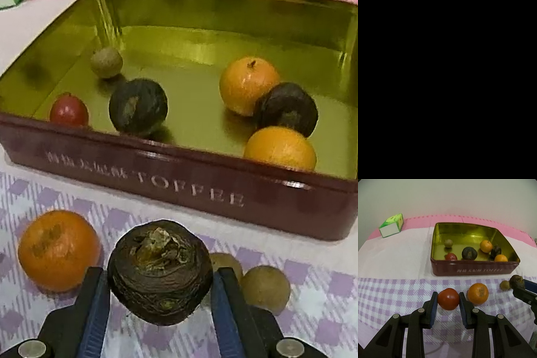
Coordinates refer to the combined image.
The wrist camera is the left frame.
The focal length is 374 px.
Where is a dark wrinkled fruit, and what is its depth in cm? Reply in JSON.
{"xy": [160, 277], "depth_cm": 11.2}
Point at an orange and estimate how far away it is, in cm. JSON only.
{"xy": [59, 259], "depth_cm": 17.0}
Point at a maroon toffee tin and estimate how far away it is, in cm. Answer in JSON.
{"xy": [192, 190], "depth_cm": 19.1}
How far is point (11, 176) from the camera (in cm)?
24.5
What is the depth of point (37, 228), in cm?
17.8
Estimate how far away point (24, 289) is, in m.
0.193
